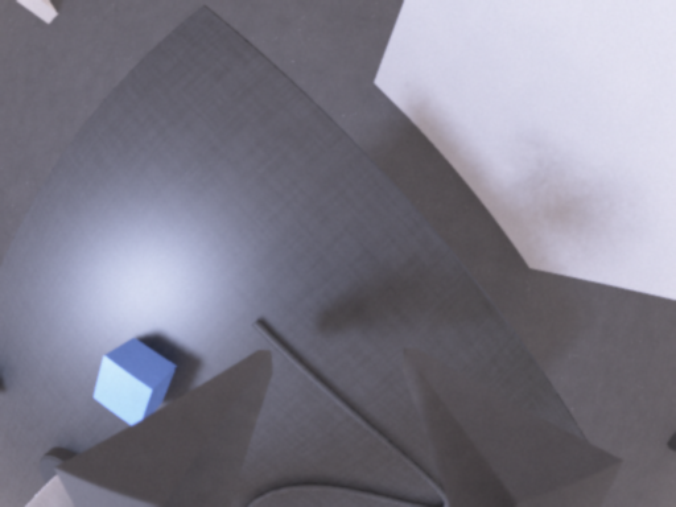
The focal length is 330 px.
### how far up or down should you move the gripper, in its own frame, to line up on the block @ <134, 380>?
Down 0.022 m.

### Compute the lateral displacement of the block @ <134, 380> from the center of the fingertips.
Left 0.120 m.

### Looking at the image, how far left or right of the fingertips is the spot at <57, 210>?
Left 0.213 m.

